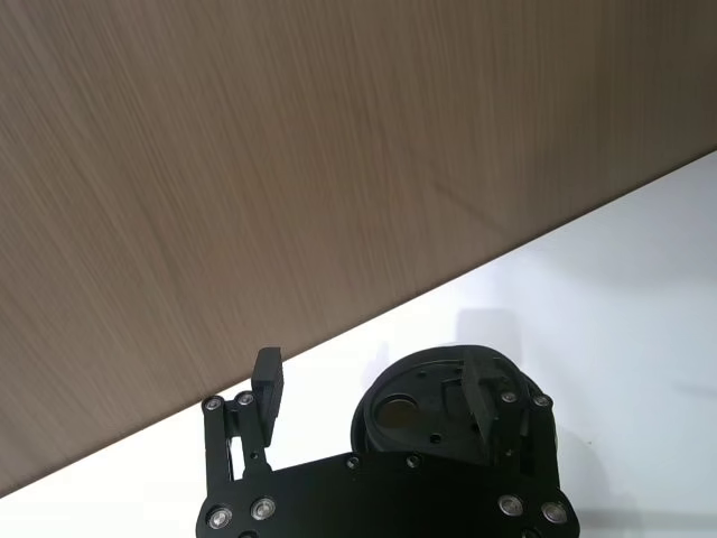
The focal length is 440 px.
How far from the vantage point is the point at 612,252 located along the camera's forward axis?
45.9 centimetres

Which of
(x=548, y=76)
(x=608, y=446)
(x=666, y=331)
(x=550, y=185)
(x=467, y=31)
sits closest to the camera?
(x=608, y=446)

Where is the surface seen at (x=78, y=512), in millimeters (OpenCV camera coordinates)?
(-209, 181, 327)

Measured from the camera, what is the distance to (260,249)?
0.383 meters

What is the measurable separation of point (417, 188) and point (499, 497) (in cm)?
34.1

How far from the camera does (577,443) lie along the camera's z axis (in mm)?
277

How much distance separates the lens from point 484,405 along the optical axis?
15.7cm

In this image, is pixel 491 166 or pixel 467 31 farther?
pixel 491 166

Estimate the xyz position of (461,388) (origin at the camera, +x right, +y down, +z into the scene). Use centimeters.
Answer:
(4.7, 5.3, 19.9)

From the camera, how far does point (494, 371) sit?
16.5cm

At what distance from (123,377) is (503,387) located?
1.086ft

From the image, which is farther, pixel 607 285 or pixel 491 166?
pixel 491 166

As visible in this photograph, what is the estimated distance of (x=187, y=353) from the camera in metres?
0.387

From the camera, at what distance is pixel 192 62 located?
1.023ft

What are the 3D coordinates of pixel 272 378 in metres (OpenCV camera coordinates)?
(-0.032, 0.040, 0.167)

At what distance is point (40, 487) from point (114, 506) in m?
0.087

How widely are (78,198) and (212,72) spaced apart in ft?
0.433

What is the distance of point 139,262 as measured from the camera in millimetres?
344

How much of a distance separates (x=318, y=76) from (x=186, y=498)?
0.336 meters

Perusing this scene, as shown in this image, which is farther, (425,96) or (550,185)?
(550,185)

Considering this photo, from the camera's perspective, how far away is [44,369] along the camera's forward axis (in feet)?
1.116

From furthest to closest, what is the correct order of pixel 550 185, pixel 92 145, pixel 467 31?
pixel 550 185 → pixel 467 31 → pixel 92 145

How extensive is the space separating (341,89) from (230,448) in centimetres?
30.3
